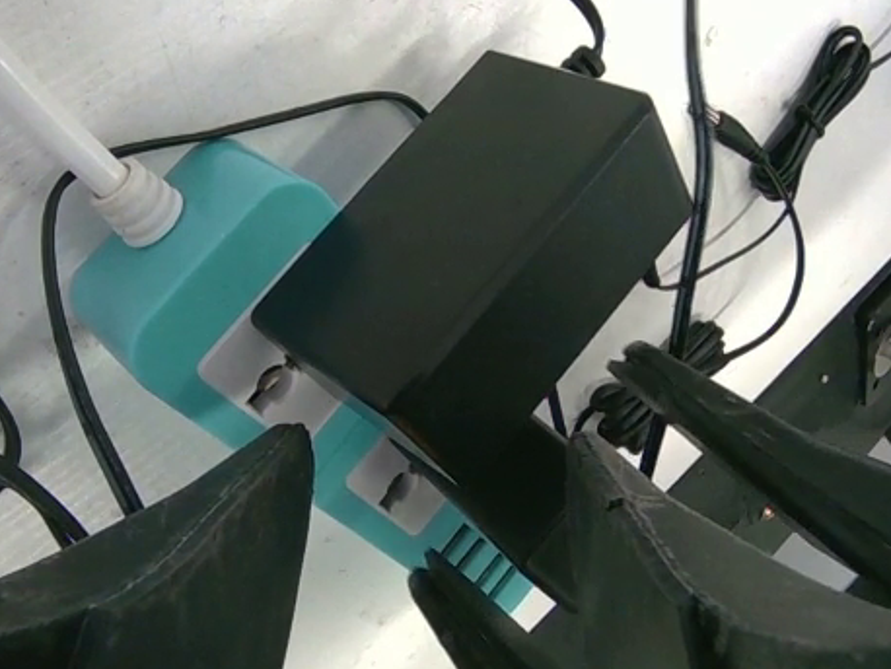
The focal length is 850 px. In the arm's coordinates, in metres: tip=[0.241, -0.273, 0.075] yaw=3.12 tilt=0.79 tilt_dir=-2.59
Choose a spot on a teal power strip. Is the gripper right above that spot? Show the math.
Teal power strip: pixel (181, 269)
Where the gripper would land: (437, 444)
Error right in the image ≈ -0.026 m
Error up in the image ≈ 0.027 m
Image right, in the arm's axes = (cos(yaw), sin(yaw)) = (cos(3.12), sin(3.12)) = (-1.000, 0.022)
Image up, in the arm's axes = (-sin(yaw), cos(yaw)) = (-0.022, -1.000)
Move = error right * image right + error up * image up = -0.026 * (-1.000, 0.022) + 0.027 * (-0.022, -1.000) = (0.025, -0.028) m
Target = tip + move = (0.241, -0.273) + (0.025, -0.028) = (0.266, -0.301) m
Length of the move = sqrt(0.025^2 + (-0.028)^2) = 0.038 m
Lined up (within 0.02 m)? 0.038 >= 0.02, so no
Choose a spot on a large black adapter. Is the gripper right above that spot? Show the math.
Large black adapter: pixel (483, 242)
Where the gripper would land: (437, 444)
Error right in the image ≈ 0.009 m
Error up in the image ≈ 0.036 m
Image right, in the arm's axes = (cos(yaw), sin(yaw)) = (cos(3.12), sin(3.12)) = (-1.000, 0.022)
Image up, in the arm's axes = (-sin(yaw), cos(yaw)) = (-0.022, -1.000)
Move = error right * image right + error up * image up = 0.009 * (-1.000, 0.022) + 0.036 * (-0.022, -1.000) = (-0.010, -0.036) m
Target = tip + move = (0.241, -0.273) + (-0.010, -0.036) = (0.231, -0.309) m
Length of the move = sqrt((-0.010)^2 + (-0.036)^2) = 0.037 m
Lined up (within 0.02 m)? 0.037 >= 0.02, so no
